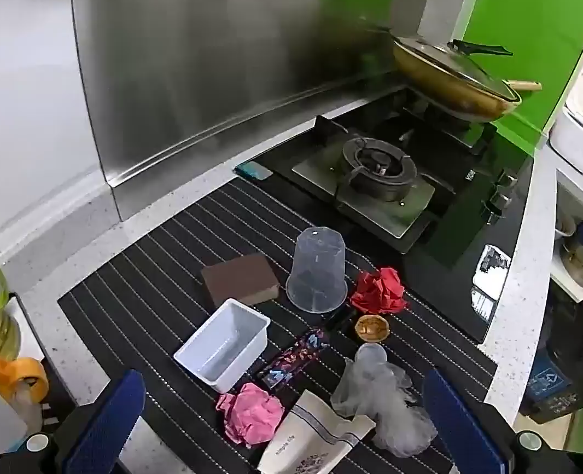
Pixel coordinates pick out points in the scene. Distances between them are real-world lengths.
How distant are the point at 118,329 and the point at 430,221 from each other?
17.00 inches

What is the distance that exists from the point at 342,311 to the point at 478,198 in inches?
15.09

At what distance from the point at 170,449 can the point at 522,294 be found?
0.502 meters

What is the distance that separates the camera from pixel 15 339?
25.8cm

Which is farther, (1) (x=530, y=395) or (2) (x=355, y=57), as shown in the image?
(1) (x=530, y=395)

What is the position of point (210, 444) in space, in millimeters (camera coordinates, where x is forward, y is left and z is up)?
(246, 70, -177)

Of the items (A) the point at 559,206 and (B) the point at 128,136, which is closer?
(B) the point at 128,136

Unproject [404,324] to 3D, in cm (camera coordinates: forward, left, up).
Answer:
(35.7, -12.9, -9.7)

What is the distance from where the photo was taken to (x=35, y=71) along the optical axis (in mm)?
213

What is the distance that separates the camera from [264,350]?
0.309 m

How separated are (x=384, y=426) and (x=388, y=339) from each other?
10.7 cm

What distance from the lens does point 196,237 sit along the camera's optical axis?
400 millimetres

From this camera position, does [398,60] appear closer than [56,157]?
No

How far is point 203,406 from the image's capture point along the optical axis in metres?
0.267

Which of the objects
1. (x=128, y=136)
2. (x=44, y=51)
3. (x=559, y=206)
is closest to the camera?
(x=44, y=51)

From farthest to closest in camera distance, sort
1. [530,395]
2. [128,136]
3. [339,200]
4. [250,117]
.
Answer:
[530,395], [250,117], [339,200], [128,136]

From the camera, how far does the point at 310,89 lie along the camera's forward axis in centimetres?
58.8

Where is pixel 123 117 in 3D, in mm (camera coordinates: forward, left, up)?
(331, 187, 140)

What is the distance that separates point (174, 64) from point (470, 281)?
1.516 ft

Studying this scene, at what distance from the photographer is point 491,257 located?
0.446 meters

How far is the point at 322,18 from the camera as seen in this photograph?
0.486m

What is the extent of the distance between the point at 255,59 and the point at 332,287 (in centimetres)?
34.0

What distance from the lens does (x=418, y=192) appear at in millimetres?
506
